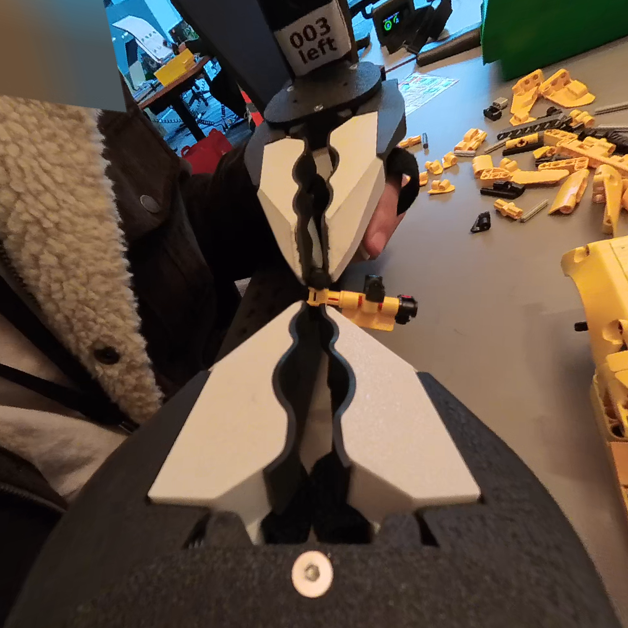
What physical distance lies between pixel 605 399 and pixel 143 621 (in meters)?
0.179

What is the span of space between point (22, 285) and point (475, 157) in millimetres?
356

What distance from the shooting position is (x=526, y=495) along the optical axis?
0.060 m

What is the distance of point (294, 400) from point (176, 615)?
0.606 ft

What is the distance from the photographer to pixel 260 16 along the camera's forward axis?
1.115 meters

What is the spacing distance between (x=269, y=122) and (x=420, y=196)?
184 millimetres

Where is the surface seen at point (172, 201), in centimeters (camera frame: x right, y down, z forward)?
(-13.0, -10.1, 32.6)

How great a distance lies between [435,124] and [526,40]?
107mm

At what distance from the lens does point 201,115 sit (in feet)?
14.488

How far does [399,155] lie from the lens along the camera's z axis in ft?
0.615

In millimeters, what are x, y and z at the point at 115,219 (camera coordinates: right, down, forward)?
(-98, -45, 173)

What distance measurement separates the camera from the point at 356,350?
10.3cm

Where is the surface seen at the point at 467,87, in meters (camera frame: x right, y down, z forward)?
(0.191, -0.276, 0.443)

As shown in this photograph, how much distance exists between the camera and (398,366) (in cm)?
9.6

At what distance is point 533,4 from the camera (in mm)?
349

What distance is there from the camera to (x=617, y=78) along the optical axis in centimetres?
31.8

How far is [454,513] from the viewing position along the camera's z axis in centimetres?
5.8
